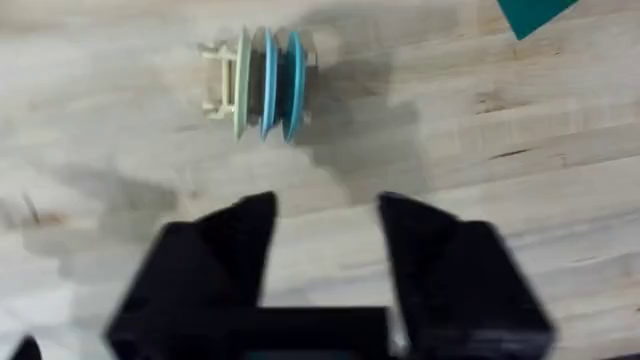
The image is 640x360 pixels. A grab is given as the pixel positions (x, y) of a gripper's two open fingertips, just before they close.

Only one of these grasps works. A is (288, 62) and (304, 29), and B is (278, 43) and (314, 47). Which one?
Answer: B

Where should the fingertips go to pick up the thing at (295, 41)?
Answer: [[276, 89], [315, 91]]

